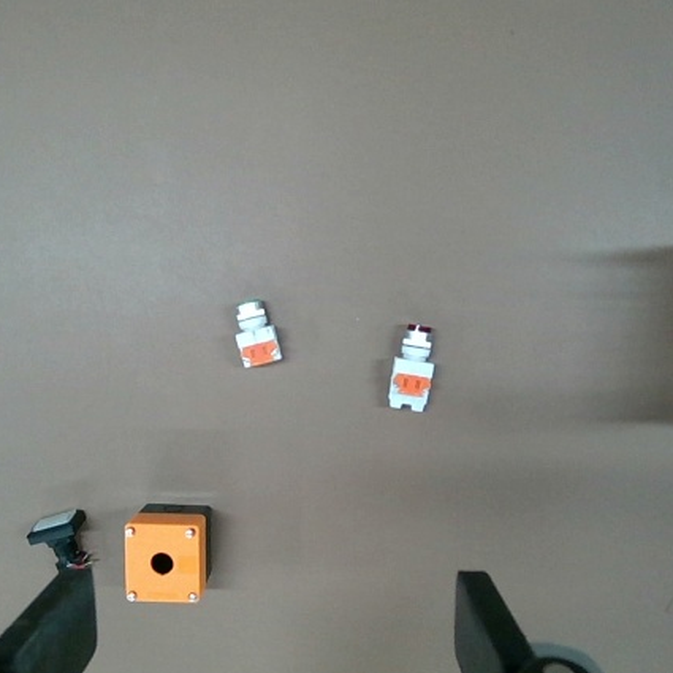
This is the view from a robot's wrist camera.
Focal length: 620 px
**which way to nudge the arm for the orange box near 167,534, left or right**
Left

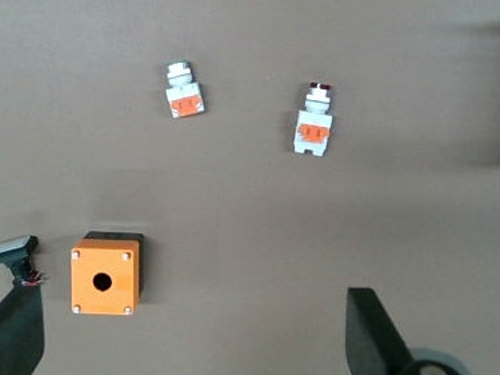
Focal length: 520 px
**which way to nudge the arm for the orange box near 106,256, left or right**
Left

